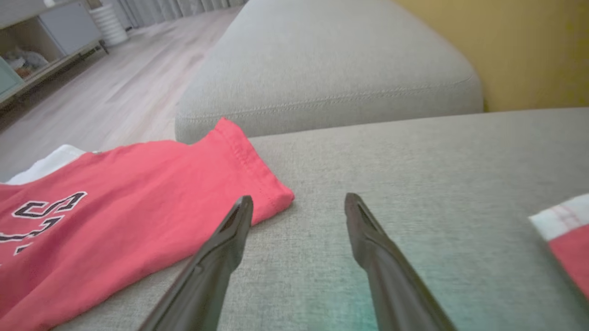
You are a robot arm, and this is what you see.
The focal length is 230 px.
Between the surface at (239, 313) and the surface at (204, 162), the object deeper in the scene is the surface at (204, 162).
The surface at (173, 240) lies at roughly 0.15 m from the camera.
The range from the camera to the surface at (75, 227) is 0.16 m.
When the surface at (161, 236) and the surface at (83, 109) are compared by camera distance, the farther is the surface at (83, 109).
The surface at (142, 312) lies at roughly 0.13 m from the camera.
